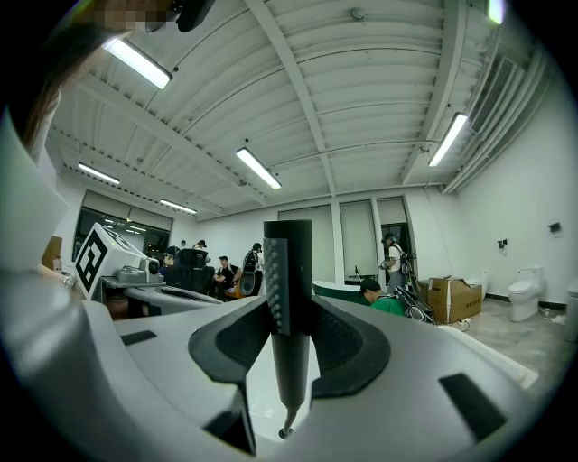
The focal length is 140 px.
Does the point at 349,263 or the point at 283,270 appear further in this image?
the point at 349,263

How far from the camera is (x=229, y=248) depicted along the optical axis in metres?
4.314

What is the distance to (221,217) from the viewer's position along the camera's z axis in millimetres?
4770

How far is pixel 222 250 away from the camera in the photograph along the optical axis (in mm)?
4422

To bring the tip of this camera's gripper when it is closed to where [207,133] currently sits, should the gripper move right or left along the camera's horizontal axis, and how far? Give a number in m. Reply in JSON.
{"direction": "left", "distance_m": 1.294}

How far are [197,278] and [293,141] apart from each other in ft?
7.393

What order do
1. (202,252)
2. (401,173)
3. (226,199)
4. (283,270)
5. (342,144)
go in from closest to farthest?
(283,270) → (202,252) → (342,144) → (401,173) → (226,199)

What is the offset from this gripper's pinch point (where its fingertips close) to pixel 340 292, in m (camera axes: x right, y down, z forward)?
(0.904, 1.095, 2.164)

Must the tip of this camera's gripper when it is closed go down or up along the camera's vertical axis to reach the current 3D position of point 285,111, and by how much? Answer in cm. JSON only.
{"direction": "up", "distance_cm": 160.5}

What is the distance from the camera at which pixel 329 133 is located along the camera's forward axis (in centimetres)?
179.9

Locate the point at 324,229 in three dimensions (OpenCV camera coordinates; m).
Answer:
(0.882, -0.004, 3.467)

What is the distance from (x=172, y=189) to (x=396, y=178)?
19.177 ft

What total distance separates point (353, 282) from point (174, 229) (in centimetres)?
631.5

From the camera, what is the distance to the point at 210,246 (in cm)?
469.0

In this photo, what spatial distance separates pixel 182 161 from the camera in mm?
2172

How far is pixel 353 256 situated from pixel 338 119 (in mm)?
2810

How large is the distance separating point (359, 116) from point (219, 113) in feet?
6.296

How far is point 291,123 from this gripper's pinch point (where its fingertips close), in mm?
2181

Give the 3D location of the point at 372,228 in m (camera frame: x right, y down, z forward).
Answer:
(1.998, -0.026, 3.038)

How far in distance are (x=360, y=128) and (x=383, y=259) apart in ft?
8.732

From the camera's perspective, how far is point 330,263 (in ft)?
10.600

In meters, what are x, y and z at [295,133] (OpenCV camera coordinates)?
(0.078, -1.457, 1.821)

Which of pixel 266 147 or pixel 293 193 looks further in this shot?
pixel 293 193

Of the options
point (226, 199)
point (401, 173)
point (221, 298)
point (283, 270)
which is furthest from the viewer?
point (226, 199)

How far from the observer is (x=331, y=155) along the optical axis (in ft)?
7.372

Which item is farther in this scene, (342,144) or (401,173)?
(401,173)

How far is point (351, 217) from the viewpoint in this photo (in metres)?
3.280
